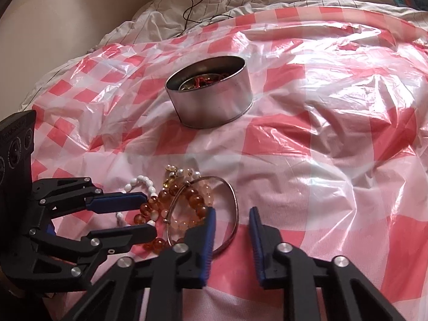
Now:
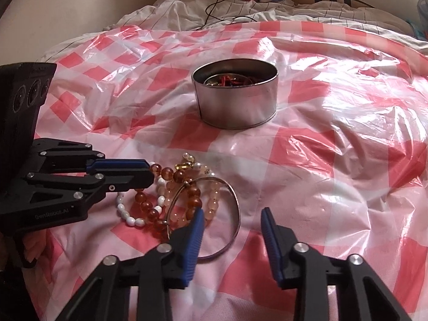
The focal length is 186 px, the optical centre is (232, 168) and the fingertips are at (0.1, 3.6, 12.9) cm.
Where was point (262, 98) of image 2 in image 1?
[233, 92]
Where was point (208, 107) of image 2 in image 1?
[184, 111]
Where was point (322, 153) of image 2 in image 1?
[297, 136]
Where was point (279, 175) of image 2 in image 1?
[252, 165]
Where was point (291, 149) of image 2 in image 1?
[263, 137]
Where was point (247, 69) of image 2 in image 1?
[219, 66]
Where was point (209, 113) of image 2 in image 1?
[186, 116]
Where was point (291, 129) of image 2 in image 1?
[265, 117]
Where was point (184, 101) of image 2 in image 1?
[166, 109]
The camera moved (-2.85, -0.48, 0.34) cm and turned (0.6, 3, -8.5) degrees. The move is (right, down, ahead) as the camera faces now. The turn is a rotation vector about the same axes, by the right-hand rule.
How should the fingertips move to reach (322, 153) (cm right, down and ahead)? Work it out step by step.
Match in image 1: (297, 136)
Lens distortion: too large to triangulate
Estimated depth: about 14.7 cm
Right of the camera: about 7.8 cm
Down from the camera: about -1.3 cm
From the fingertips = (right, down, depth) - fingertips = (7.8, -1.3, 14.7) - (0.1, 3.6, 12.9) = (7.7, -4.9, 1.8) cm
Is that point where the fingertips would close? no
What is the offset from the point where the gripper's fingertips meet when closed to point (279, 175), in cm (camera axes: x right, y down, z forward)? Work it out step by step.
Match in image 1: (252, 165)
Lens distortion: small
With the camera's turn undone = (252, 165) rotated by (-0.6, -3, 8.5) degrees = (242, 169)
Disparity in x = 242 - 279 = -37 px
Pixels from centre = 242 - 232 = 10 px
Depth = (focal length * move right - pixels from centre * move ahead) / disparity = (186 * (-2.85) - 10 * 0.34) / (-37) = (-530.1 - 3.4) / (-37) = -533.5 / (-37) = 14.4 cm
Right of the camera = (x - centre x) * depth / focal length = (279 - 232) * 14.4 / 186 = 3.6 cm
Down from the camera = (y - centre y) * depth / focal length = (175 - 168) * 14.4 / 186 = 0.5 cm
From the fingertips = (right, down, depth) - fingertips = (3.6, 0.5, 14.4) - (0.1, 3.6, 12.9) = (3.5, -3.1, 1.5) cm
Is that point where the fingertips would close? no
